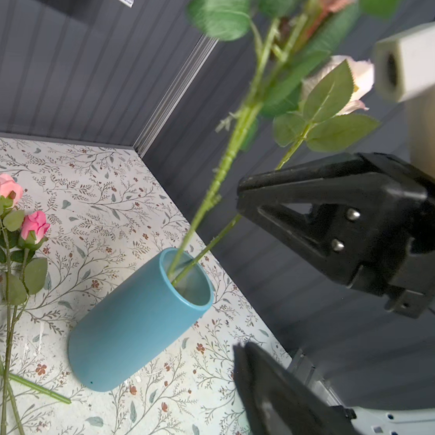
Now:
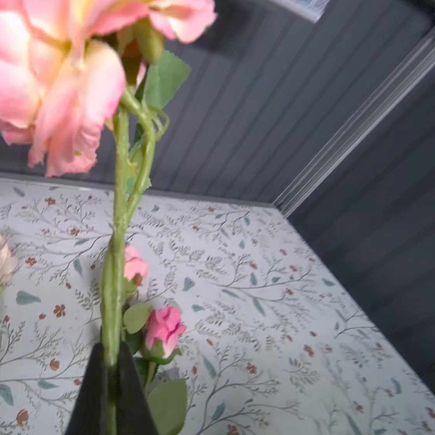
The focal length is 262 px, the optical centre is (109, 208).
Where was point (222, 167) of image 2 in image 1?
[90, 116]
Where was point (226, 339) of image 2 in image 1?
[92, 235]
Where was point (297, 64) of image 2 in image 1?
[134, 34]
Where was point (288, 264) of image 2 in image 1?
[138, 187]
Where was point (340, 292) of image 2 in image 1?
[169, 202]
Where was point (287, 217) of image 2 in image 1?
[142, 156]
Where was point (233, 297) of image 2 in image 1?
[98, 210]
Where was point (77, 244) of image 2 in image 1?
out of view
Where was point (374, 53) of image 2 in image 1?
[182, 32]
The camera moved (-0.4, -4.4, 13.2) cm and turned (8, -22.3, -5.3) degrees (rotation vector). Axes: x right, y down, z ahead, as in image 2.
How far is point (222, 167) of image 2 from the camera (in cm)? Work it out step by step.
In image 1: (90, 116)
Lens distortion: small, but non-square pixels can throw off triangulation
Depth by eye ≈ 62.4 cm
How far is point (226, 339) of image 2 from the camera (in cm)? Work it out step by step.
In image 1: (92, 235)
Lens distortion: small, but non-square pixels can throw off triangulation
Depth by eye ≈ 38.6 cm
